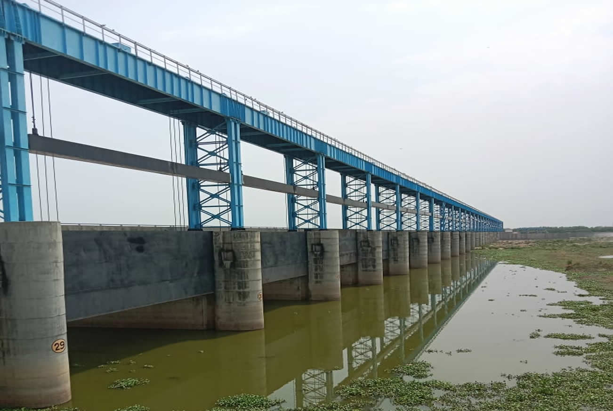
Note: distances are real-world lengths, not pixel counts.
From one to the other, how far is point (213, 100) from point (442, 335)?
18398mm

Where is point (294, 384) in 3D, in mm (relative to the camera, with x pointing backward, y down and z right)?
(-17906, 6644, -446)

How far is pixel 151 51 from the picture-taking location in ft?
78.1

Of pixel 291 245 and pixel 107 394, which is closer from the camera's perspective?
pixel 107 394

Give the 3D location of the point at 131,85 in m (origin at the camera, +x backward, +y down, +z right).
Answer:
(-24.61, -6.13, -8.95)

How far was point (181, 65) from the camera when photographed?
85.6ft

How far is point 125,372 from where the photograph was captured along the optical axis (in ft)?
63.4

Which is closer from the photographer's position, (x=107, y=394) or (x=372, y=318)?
(x=107, y=394)

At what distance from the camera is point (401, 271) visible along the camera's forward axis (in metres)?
56.9

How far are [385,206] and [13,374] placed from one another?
52.7 meters

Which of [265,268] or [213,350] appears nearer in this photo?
[213,350]

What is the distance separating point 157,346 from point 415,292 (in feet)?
86.0

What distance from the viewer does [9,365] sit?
14.5m

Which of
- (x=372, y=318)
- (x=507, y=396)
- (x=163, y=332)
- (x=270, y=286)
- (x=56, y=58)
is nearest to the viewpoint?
(x=507, y=396)

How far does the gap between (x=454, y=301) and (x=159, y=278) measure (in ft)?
81.0

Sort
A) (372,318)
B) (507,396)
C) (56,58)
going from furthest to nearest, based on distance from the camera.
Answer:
(372,318) > (56,58) > (507,396)

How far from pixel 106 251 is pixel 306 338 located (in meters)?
11.4

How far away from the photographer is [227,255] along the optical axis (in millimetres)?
25828

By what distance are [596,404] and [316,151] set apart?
3065cm

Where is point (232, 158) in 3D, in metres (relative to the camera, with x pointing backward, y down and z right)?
(-29.27, -2.86, -4.47)

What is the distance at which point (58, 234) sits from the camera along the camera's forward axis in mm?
15234

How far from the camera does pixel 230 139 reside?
1164 inches

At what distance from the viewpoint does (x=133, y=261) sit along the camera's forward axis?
20.9 m
